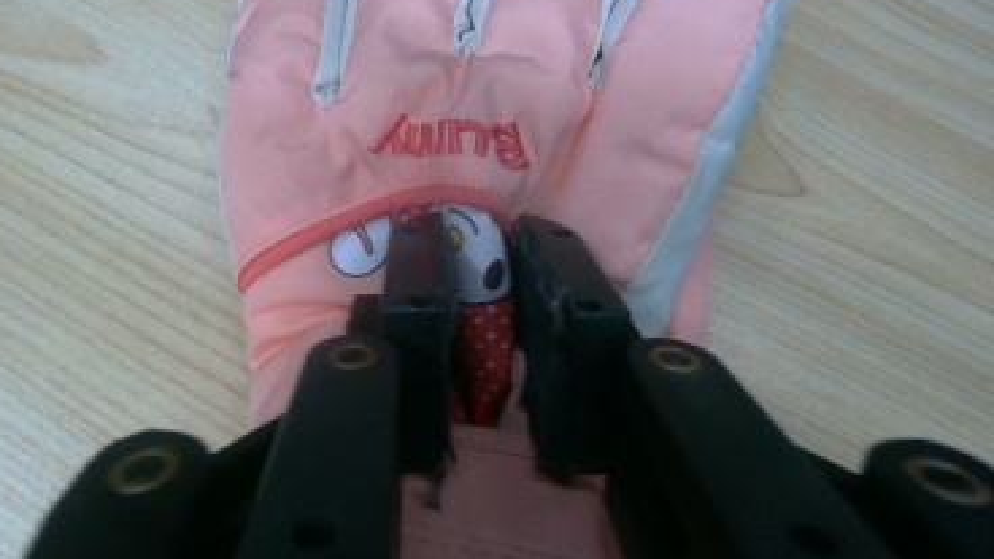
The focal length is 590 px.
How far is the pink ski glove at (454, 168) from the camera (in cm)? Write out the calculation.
Physical span ≈ 8.8 cm
Edge pixels: (222, 168), (727, 168)
Apparent span = 727 − 222 = 505 px
Depth = focal length × physical span ÷ apparent span = 590 × 8.8 ÷ 505 = 10.3 cm
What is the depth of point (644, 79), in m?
0.104
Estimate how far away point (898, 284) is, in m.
0.140
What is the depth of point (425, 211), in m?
0.097
